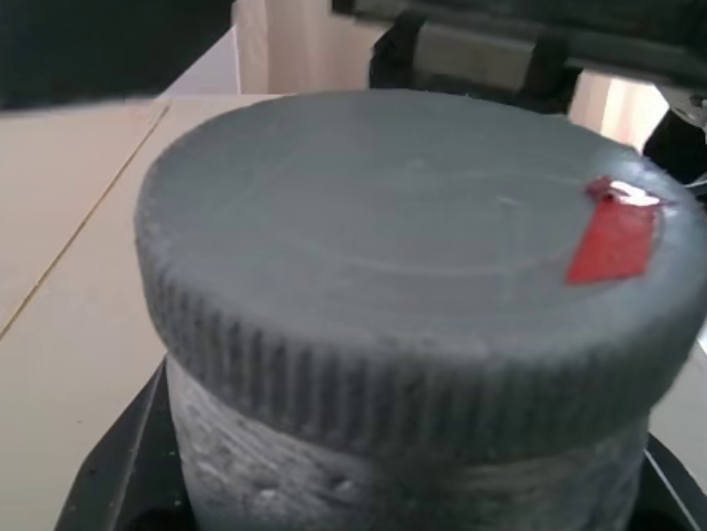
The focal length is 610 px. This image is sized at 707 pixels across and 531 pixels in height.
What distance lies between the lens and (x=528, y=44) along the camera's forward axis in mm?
89

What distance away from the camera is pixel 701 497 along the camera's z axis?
6.6cm

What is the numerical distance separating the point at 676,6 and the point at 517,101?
22 mm

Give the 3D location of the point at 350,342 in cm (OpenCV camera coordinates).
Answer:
(0.0, 0.6, 5.0)

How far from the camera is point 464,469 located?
54mm

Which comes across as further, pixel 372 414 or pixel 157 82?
pixel 157 82

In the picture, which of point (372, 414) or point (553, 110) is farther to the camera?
point (553, 110)

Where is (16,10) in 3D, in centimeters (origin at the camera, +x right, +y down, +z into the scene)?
(-3.4, -2.6, 5.9)

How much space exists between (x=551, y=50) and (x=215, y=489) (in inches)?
2.86

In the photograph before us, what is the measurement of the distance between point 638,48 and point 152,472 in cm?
8.2

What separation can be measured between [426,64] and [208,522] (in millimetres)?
73

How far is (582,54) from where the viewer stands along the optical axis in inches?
3.44

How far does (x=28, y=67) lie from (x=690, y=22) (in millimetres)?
82

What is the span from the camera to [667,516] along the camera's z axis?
63mm

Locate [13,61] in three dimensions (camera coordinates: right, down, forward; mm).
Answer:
(-35, -21, 61)

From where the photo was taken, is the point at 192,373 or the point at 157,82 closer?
the point at 192,373

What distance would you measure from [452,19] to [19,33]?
0.058m

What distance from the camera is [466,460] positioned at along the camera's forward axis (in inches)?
2.08

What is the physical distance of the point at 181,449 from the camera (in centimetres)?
6.0

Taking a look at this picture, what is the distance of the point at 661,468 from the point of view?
0.069m

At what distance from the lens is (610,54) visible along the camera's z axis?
0.087 meters
